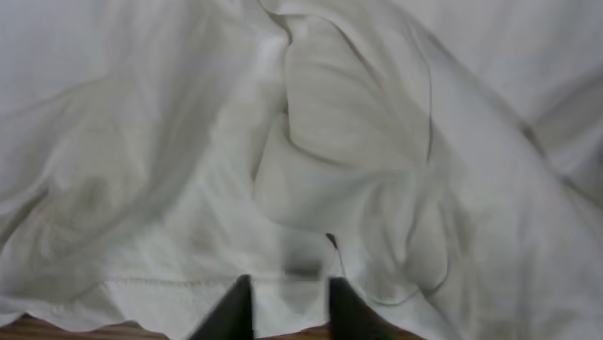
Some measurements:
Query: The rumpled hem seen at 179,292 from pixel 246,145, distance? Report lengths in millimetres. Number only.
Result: 69
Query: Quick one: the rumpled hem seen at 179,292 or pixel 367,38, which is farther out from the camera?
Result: rumpled hem seen at 179,292
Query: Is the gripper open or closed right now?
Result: Open, with a gap between the tips.
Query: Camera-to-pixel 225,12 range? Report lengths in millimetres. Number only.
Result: 112
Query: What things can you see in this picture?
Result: I can see a rumpled whitish cloth, a bit of brown surface beneath it, and two dark gripper tips at the bottom edge.
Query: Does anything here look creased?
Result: Yes, the pale fabric is full of folds and creases.
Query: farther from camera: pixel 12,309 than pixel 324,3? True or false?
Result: true
